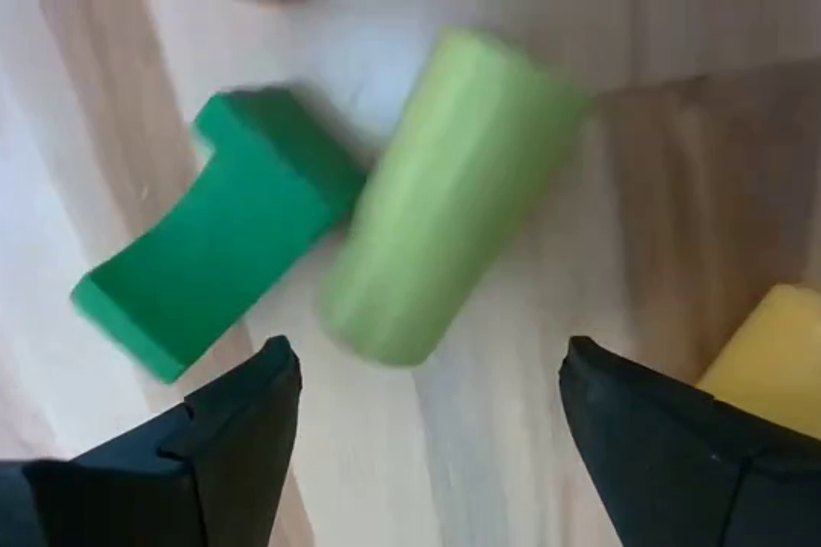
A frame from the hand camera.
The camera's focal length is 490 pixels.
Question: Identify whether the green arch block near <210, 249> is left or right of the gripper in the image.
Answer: Confirmed: left.

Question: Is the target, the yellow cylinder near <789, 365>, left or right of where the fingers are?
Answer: For the yellow cylinder near <789, 365>, it's right.

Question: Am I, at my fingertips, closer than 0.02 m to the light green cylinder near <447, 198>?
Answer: nope

